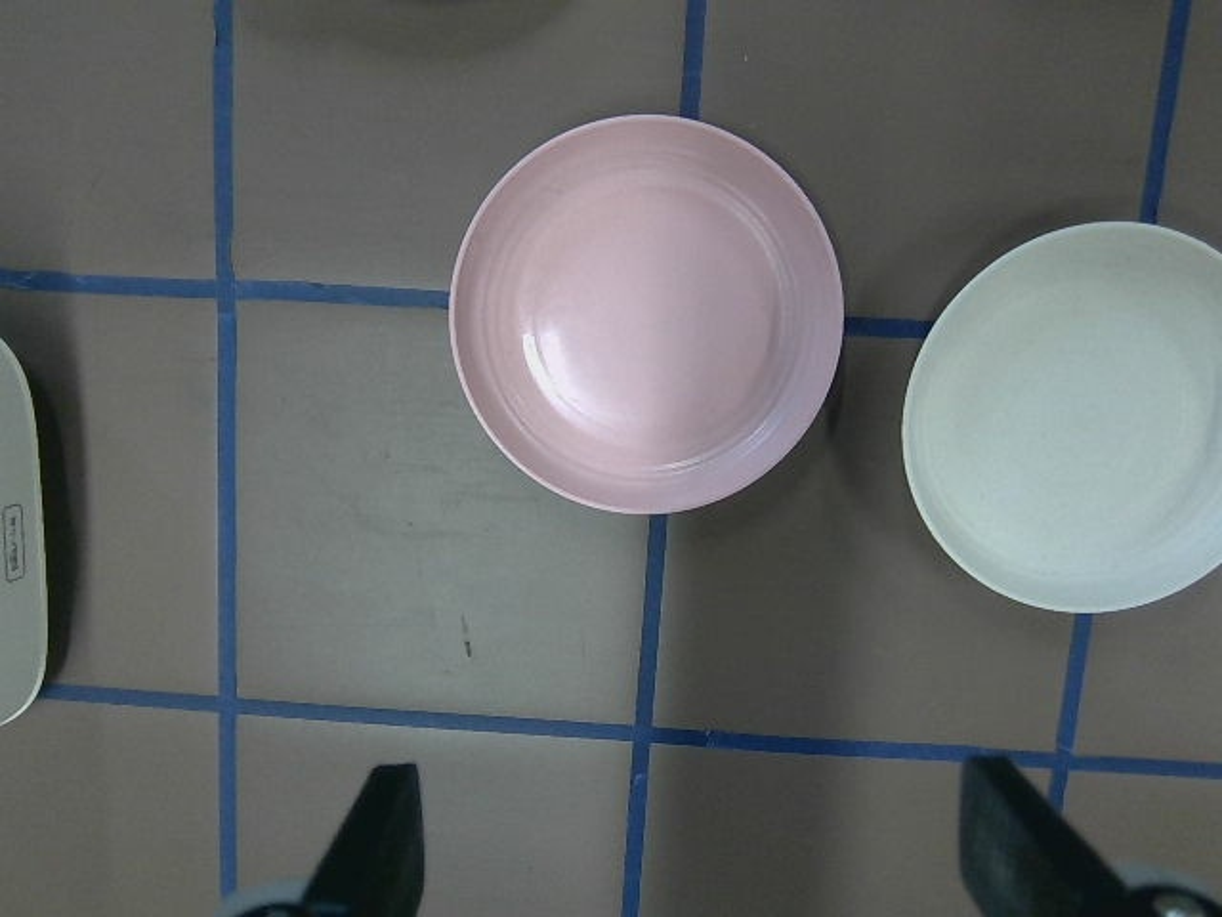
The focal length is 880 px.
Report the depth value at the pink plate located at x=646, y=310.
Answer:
Estimated at 18.7 in.
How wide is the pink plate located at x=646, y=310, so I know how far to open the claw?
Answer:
Roughly 8.1 in.
